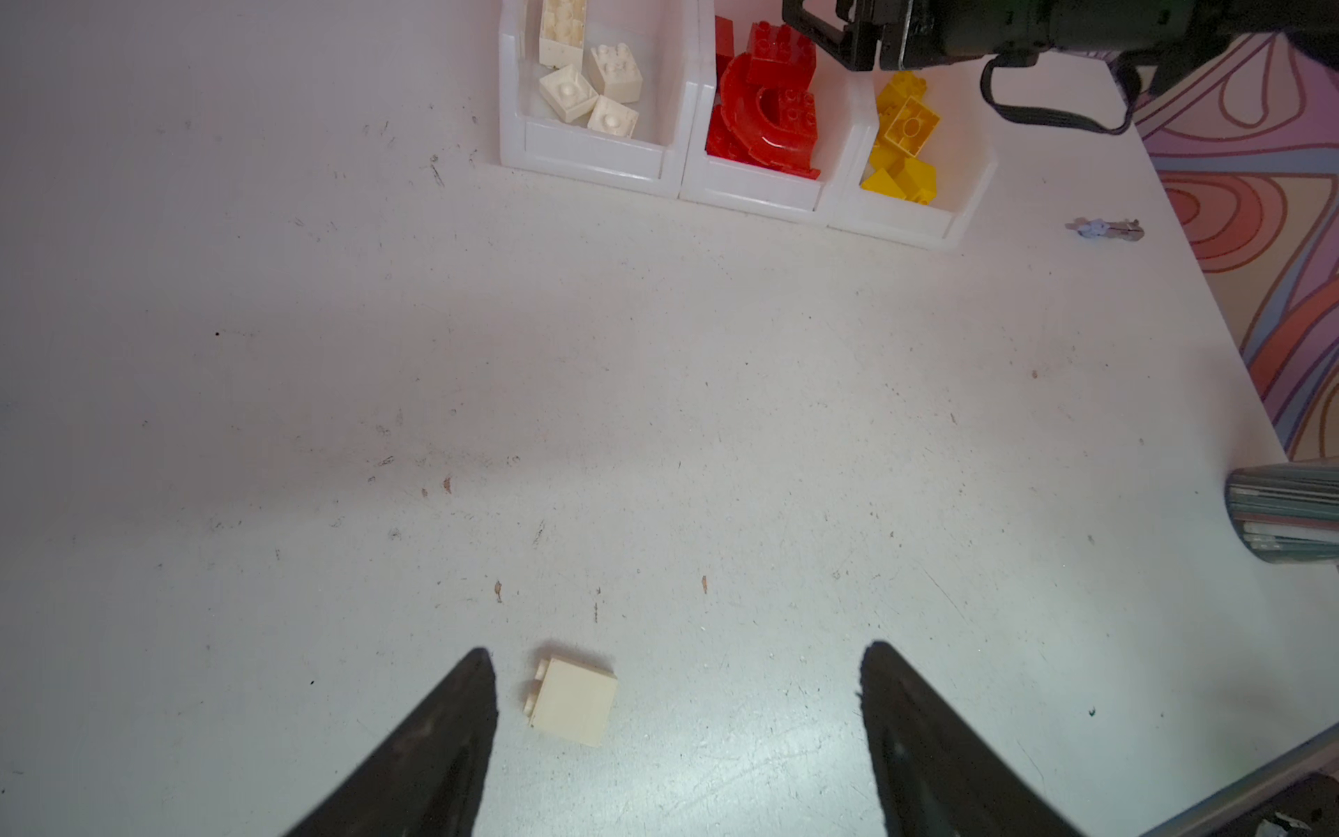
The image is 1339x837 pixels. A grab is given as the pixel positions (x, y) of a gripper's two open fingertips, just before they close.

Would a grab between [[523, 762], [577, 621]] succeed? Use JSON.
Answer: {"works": true}

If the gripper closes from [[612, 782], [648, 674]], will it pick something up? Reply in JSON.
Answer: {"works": false, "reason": "misses"}

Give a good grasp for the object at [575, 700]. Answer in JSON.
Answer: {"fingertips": [[550, 754], [587, 640]]}

